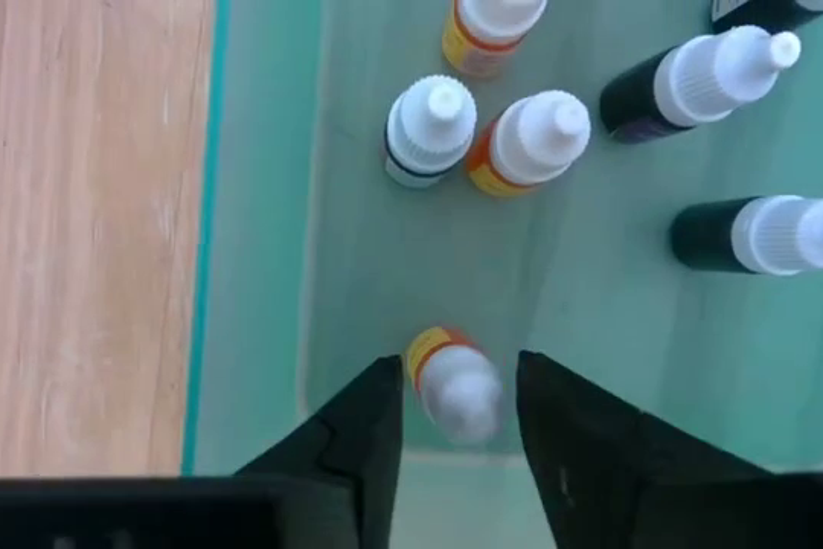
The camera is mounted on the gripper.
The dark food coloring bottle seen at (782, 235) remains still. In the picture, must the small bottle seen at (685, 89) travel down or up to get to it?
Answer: down
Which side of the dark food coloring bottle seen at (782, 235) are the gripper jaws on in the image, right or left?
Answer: left
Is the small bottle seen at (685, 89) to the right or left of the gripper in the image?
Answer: right
